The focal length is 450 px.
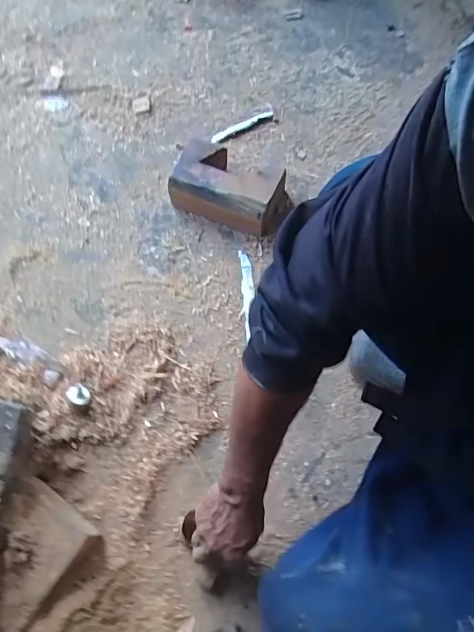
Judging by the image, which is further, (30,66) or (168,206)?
(30,66)

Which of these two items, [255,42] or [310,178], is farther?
[255,42]

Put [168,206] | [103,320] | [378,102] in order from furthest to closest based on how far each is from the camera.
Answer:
[378,102] > [168,206] > [103,320]

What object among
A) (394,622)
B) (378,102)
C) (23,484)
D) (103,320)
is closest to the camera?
(394,622)

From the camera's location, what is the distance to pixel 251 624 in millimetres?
593

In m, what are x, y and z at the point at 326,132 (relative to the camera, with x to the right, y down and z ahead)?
(0.161, -0.333, 0.899)

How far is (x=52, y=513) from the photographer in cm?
56.9

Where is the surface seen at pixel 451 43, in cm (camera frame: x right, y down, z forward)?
(41.2, -52.4, 98.8)

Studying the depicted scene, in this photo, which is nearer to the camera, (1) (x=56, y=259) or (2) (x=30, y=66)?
(1) (x=56, y=259)

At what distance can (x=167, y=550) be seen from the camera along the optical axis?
24.39 inches

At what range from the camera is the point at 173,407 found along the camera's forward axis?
692mm

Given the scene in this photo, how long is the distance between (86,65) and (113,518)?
0.899 m

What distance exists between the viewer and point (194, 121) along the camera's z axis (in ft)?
2.968

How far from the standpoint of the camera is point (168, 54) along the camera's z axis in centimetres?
96.9

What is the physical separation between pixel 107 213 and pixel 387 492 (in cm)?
66.5

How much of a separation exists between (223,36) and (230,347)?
657 mm

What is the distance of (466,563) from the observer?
0.383 m

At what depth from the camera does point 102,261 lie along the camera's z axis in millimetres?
800

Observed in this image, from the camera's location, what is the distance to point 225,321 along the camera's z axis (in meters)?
0.753

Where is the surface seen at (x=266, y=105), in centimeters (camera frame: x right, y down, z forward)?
(5.0, -39.8, 92.7)

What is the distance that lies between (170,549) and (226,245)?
0.501m

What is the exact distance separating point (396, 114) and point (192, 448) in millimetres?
716

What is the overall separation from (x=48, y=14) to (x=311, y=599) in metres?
1.212
